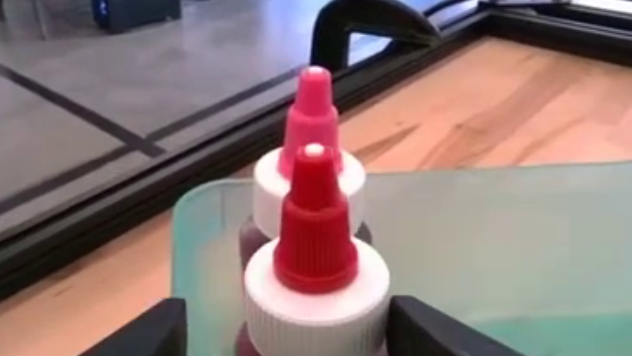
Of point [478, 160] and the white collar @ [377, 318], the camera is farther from point [478, 160].
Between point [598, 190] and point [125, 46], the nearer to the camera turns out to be point [598, 190].
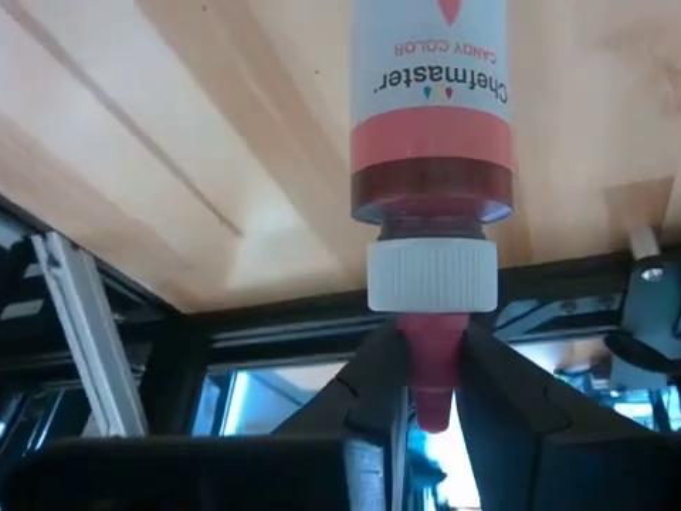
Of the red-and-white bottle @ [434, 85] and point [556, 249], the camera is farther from point [556, 249].
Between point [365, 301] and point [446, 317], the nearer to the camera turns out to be point [446, 317].
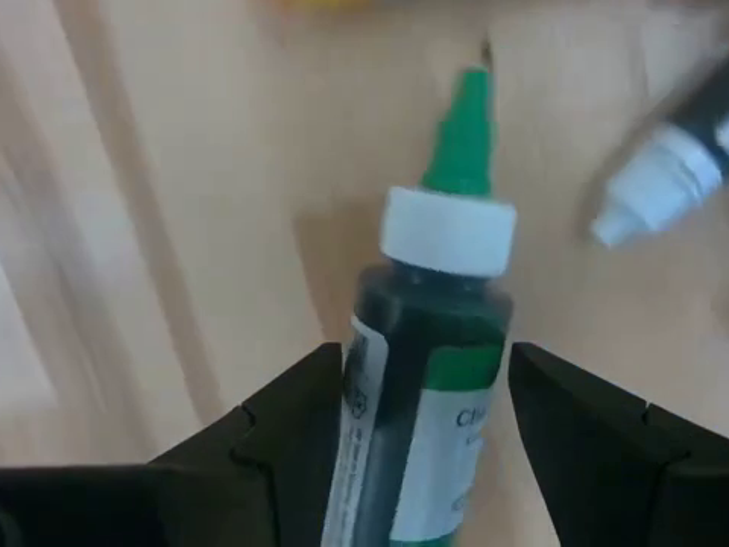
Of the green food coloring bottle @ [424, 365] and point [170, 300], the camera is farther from point [170, 300].
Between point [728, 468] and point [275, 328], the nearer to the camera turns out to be point [728, 468].
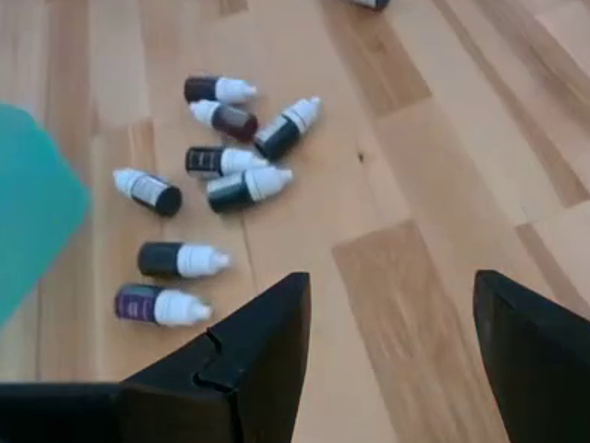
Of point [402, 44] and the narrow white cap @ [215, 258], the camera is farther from point [402, 44].
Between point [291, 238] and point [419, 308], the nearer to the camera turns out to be point [419, 308].
